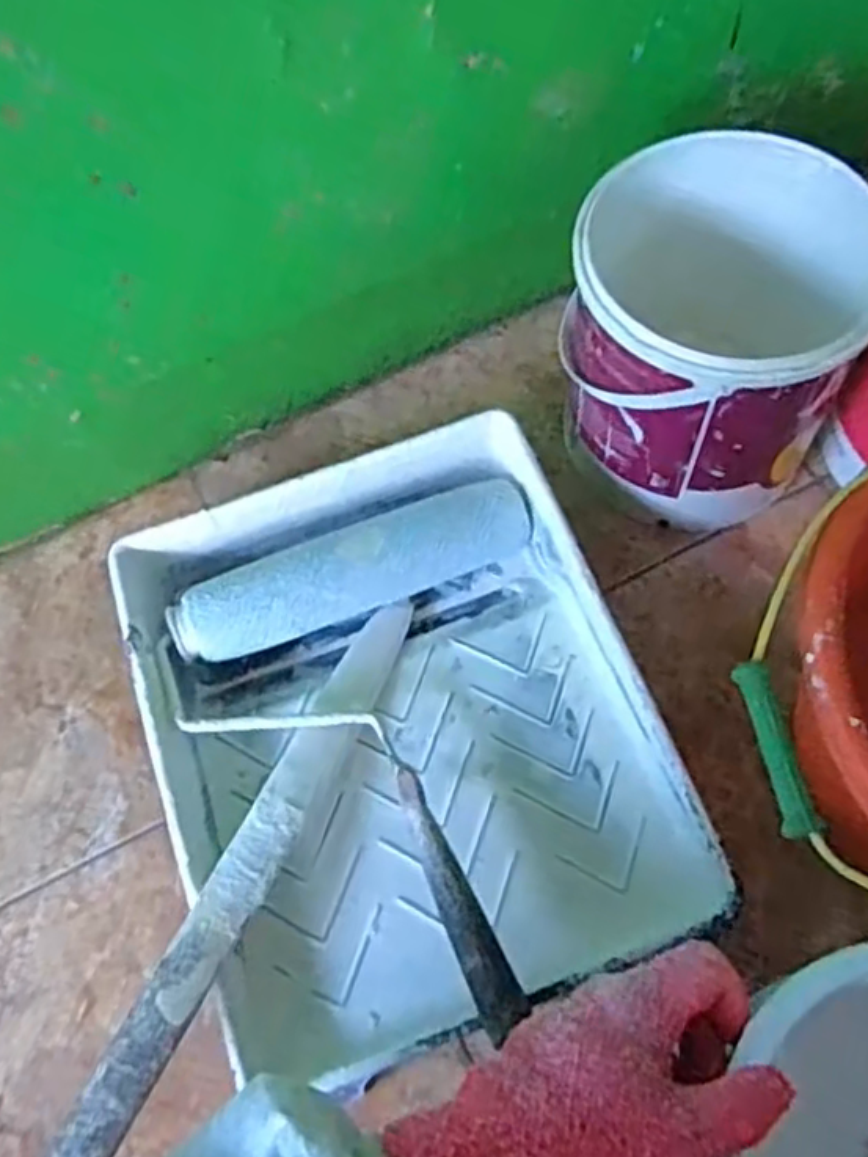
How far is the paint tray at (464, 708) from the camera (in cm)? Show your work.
Opposite edges: (284, 482), (473, 1026)
Real size ~ 35.9 cm
Apparent size = sqrt((473 - 284)**2 + (1026 - 482)**2) = 576 px
Focal length ~ 940 px
Distance = focal length * real size / apparent size = 940 * 35.9 / 576 = 58.6 cm
